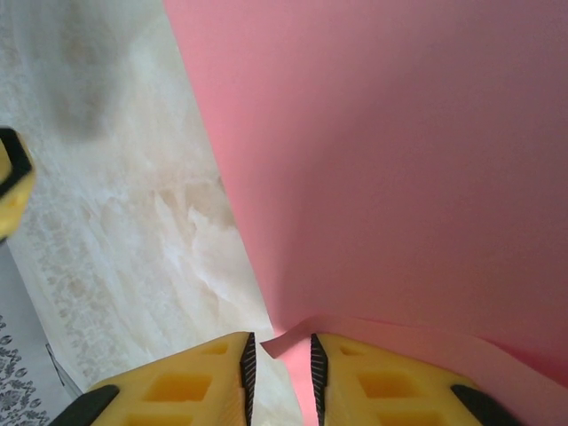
the surface at <254, 358> depth value (centimetres): 9
the surface at <82, 387> depth (centimetres): 44
the surface at <153, 387> distance to camera (centimetres): 6
the surface at <3, 282> or the surface at <240, 180> nearer camera: surface at <240, 180>
the surface at <194, 206> depth (from camera) (centimetres): 11
camera-to-surface at <380, 330> distance (centimetres): 8
